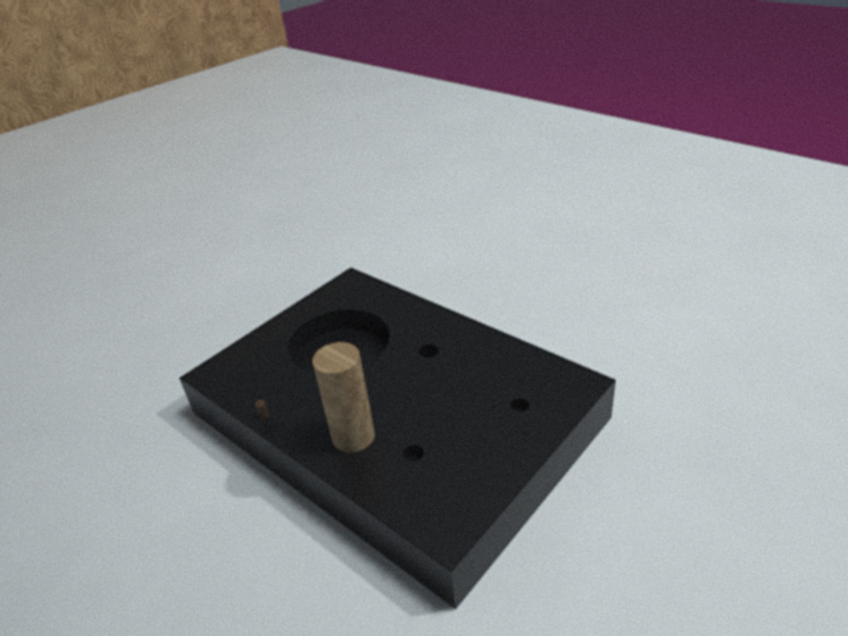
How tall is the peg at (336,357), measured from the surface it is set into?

45 mm.

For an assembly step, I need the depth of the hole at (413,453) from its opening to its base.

6 mm.

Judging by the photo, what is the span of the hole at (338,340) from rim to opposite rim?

53 mm.

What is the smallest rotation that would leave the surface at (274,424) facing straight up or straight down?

0°.

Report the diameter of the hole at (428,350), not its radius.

10 mm.

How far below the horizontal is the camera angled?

37°.

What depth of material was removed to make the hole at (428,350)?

8 mm.

